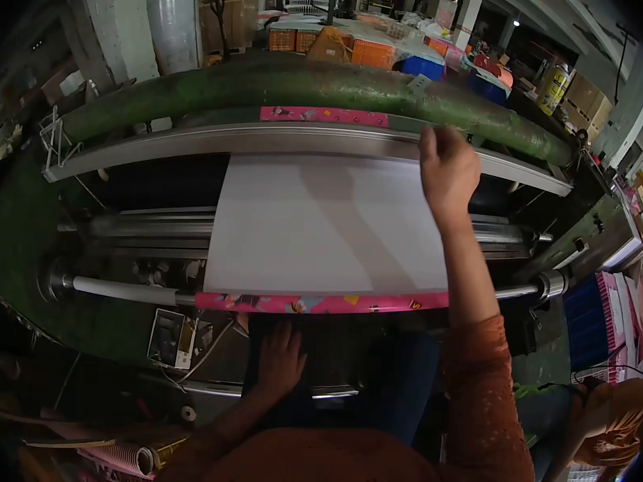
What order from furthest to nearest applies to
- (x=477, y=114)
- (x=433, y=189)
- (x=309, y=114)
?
1. (x=309, y=114)
2. (x=477, y=114)
3. (x=433, y=189)

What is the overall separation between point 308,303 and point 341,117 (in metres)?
0.713

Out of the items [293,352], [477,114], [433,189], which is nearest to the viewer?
[433,189]

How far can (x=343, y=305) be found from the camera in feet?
1.167

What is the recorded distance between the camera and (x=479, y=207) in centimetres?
57.5

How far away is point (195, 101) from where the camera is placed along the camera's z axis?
28.5cm

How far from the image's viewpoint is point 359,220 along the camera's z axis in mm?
460

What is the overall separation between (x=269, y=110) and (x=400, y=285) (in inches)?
29.35

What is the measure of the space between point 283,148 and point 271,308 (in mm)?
229

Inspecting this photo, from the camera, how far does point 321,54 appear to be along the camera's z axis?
1.712 meters

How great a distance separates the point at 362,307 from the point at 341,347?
22.35 inches

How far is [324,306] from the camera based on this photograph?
355 mm

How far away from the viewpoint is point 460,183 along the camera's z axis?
229 millimetres

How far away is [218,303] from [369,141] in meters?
0.318

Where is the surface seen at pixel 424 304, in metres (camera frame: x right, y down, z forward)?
(0.169, 0.103, 0.368)

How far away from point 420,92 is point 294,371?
531mm

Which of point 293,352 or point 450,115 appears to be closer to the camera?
point 450,115

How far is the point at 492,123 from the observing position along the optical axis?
1.040 ft

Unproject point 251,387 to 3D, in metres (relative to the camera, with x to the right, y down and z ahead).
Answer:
(-0.137, 0.286, 0.407)

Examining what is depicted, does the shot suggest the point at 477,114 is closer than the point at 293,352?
Yes

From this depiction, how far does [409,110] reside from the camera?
319 millimetres

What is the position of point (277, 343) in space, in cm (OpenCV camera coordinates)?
(-8.7, 20.2, 45.4)
